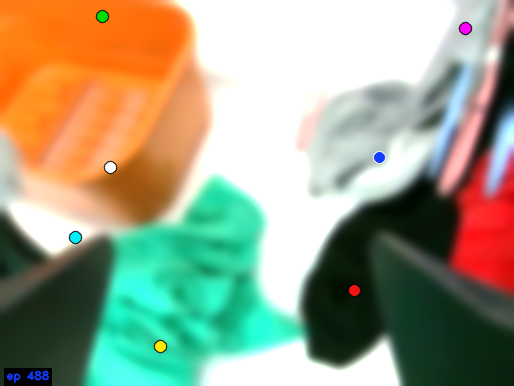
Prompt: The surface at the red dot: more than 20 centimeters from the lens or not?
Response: Yes.

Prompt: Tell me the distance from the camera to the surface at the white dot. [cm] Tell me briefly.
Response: 45.2 centimeters from the camera.

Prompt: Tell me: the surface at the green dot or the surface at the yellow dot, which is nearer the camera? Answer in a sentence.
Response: The surface at the yellow dot is closest.

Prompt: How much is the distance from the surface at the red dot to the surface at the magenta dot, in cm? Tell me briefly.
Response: Around 29.4 centimeters, point to point.

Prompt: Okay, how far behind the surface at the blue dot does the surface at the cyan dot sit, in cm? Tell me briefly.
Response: Roughly 20.1 centimeters farther from the camera.

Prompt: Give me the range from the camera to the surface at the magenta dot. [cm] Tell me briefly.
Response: Roughly 23.8 centimeters from the viewpoint.

